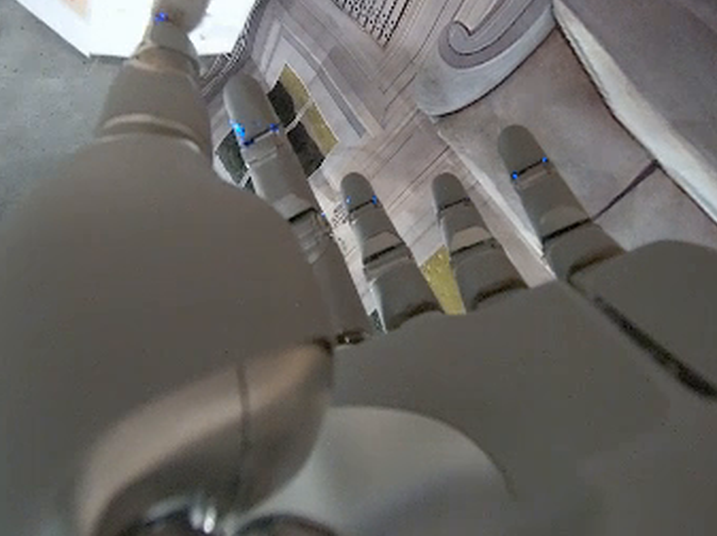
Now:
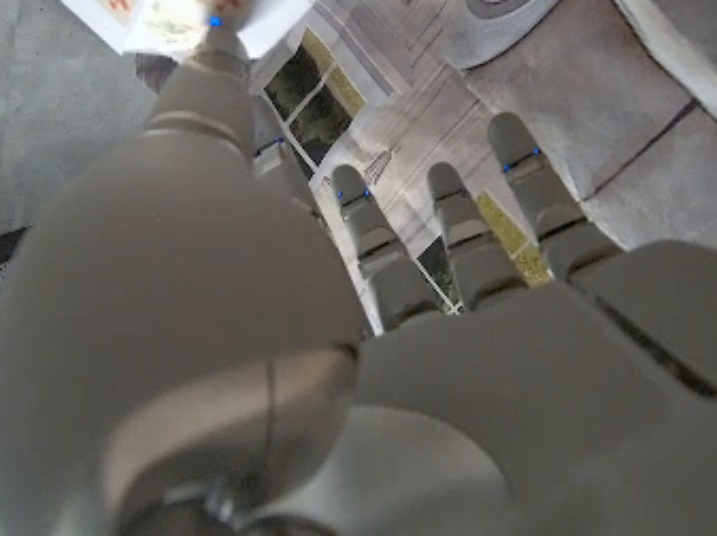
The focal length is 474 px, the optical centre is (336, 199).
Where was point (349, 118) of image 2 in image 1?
[322, 156]
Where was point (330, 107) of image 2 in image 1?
[304, 144]
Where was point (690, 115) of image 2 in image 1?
[651, 177]
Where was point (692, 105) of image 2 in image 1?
[653, 167]
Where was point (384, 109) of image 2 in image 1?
[355, 149]
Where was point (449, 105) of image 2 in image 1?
[420, 150]
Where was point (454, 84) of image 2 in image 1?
[425, 129]
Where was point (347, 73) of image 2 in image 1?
[322, 111]
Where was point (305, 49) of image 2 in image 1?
[282, 86]
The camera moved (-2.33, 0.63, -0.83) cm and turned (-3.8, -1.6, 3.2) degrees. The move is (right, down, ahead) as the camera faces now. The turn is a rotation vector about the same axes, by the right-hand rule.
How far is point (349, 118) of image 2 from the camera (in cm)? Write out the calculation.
Same point in image 1: (322, 156)
Lens distortion: small
With the camera's turn undone = (322, 156) rotated by (3.8, 1.6, -3.2) degrees = (332, 125)
Parallax in x = 332 − 349 = -17 px
Pixels from centre = 332 − 336 = -4 px
Depth = (focal length × move right − pixels from centre × move ahead) / parallax = (474 × (-2.33) − (-4) × (-0.83)) / (-17) = (-1104.42 − 3.32) / (-17) = -1107.74 / (-17) = 65.2 cm
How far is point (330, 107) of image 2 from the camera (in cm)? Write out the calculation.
Same point in image 1: (304, 144)
Lens distortion: small, but non-square pixels can throw off triangulation
Depth by eye ≈ 66.6 cm
